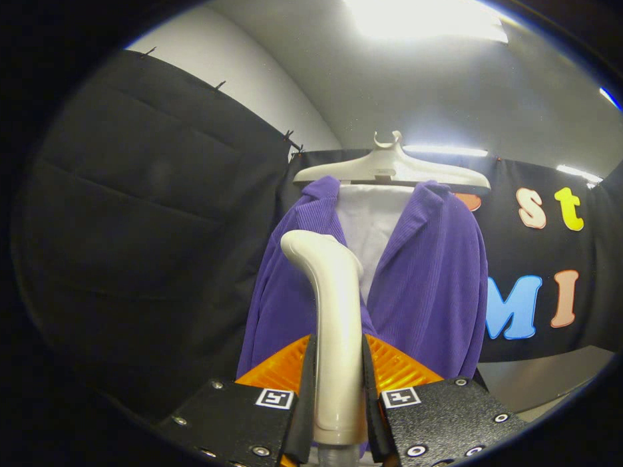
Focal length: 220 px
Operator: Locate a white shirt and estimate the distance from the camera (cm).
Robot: x=371, y=226, 30.7cm
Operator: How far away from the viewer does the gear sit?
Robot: I can't tell, because I don't see any gear.
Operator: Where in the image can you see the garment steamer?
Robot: x=334, y=312
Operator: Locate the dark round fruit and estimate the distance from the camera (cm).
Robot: This photo doesn't show any dark round fruit.
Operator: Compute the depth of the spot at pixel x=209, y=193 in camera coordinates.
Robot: 78.4cm from the camera.
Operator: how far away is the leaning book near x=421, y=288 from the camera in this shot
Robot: There isn't a leaning book in this view.
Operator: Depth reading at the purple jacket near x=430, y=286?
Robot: Maybe 22.8cm.
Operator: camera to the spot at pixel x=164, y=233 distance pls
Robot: The camera is 61.5cm from the spot at pixel x=164, y=233.
